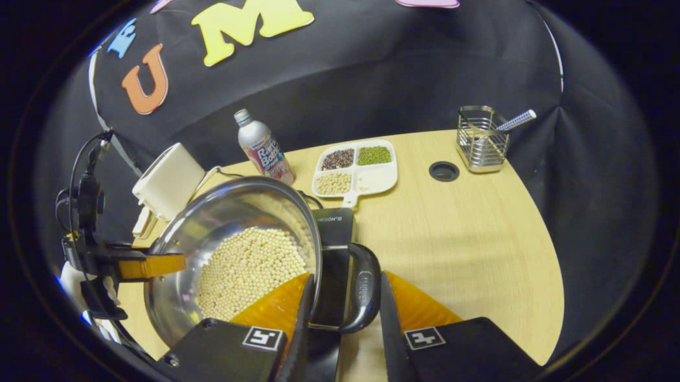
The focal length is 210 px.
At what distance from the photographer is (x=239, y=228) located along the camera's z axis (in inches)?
10.32

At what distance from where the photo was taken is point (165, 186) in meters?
0.44

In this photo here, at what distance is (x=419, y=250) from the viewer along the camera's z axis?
240 mm

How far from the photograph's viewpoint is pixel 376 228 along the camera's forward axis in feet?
0.93

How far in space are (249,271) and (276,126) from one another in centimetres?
51.8

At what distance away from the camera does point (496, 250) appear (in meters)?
0.20

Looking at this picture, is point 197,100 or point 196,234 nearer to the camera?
point 196,234

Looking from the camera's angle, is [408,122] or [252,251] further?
[408,122]

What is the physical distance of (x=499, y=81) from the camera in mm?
356

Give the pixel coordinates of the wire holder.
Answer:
[478, 131]

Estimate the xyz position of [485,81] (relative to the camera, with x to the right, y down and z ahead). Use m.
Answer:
(0.376, -0.330, 0.374)

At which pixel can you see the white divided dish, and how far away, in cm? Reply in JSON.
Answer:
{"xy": [357, 167], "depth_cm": 37.9}

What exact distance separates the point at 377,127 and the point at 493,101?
35.8cm

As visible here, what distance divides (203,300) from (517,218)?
45.3 centimetres

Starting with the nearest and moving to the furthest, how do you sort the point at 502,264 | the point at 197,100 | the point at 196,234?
the point at 502,264 → the point at 196,234 → the point at 197,100

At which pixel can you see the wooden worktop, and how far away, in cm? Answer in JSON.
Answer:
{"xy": [478, 251], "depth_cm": 21.0}

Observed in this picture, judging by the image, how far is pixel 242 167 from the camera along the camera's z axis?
566mm

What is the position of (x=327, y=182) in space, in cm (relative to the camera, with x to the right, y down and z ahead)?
(-2.3, -1.8, 38.3)

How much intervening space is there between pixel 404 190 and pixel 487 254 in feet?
0.55

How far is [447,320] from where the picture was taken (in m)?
0.07
